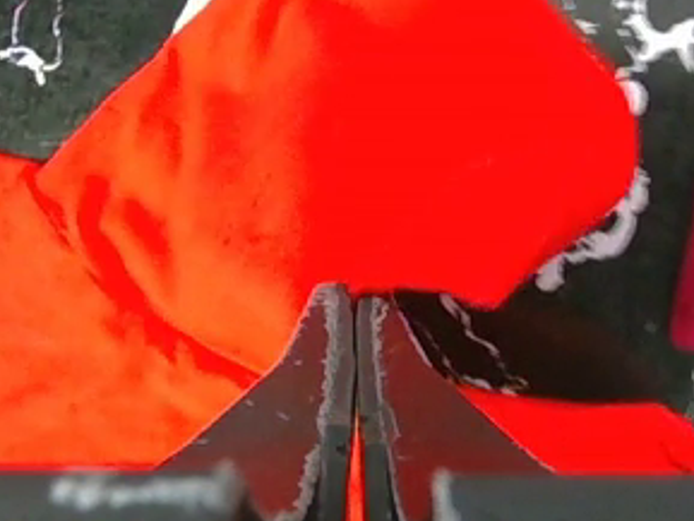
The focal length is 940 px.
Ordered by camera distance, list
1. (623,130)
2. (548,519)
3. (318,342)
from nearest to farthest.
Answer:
1. (548,519)
2. (318,342)
3. (623,130)

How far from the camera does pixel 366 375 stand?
10.8 cm

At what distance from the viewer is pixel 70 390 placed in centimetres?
28.4

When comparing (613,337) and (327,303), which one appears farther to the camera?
(613,337)

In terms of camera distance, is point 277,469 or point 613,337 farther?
point 613,337

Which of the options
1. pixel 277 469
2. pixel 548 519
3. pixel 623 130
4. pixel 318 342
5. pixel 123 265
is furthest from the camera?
pixel 123 265

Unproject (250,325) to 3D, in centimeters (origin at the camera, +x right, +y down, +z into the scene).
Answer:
(-2.6, 1.8, 26.3)

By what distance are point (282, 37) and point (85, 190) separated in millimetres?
74

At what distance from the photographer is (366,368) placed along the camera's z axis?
11.0 cm

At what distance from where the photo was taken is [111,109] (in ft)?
0.910

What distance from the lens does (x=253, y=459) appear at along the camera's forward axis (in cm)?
8.4

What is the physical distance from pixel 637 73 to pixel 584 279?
5.9 centimetres

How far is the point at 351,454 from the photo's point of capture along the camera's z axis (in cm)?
9.0

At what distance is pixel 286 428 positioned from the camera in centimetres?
9.2

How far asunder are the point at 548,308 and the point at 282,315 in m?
0.074

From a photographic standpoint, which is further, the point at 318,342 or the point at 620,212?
the point at 620,212

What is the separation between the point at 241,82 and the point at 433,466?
0.644 ft

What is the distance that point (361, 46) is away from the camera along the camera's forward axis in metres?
0.253

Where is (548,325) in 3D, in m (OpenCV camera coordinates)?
(0.056, 0.018, 0.263)

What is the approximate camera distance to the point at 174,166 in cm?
27.0

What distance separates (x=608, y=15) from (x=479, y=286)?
3.34 inches

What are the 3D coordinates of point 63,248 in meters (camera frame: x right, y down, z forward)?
(-0.084, -0.004, 0.280)

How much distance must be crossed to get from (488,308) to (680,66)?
85 mm
